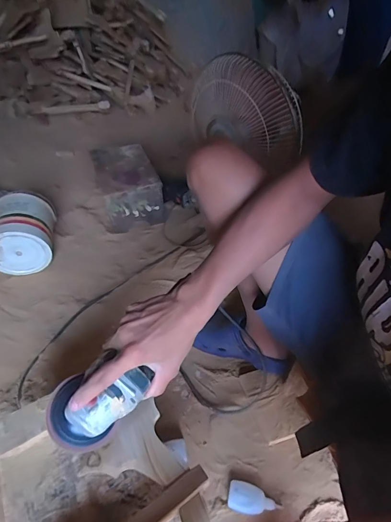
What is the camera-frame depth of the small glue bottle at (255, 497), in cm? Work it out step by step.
Edges: (228, 492), (280, 507)
True size across the view ≈ 9.6 cm
Size in the image = √((280 - 228)² + (507 - 492)²) = 54 px
Focal length ≈ 330 px
Depth = focal length × true size / size in the image = 330 × 9.6 / 54 = 58.7 cm
